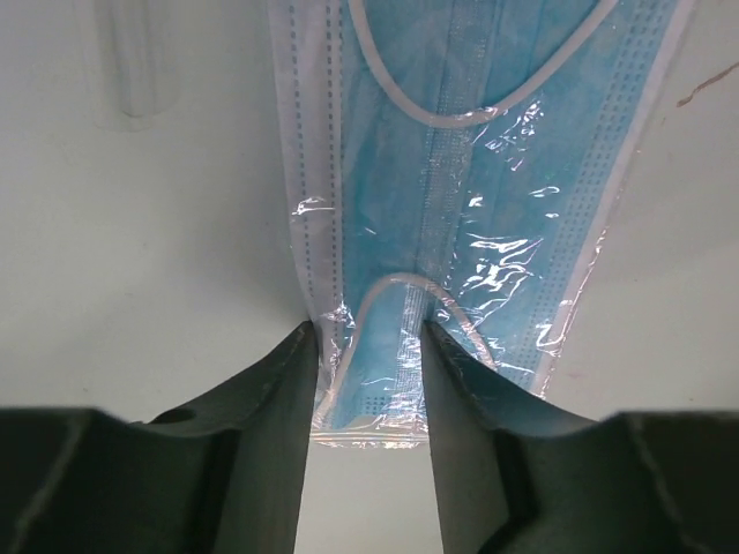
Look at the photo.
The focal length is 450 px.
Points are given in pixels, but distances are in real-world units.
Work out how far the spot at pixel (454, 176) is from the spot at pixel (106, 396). 15.0 centimeters
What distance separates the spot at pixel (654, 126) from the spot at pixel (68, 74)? 14.7 centimeters
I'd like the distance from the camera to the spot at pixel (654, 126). 11.6 centimeters
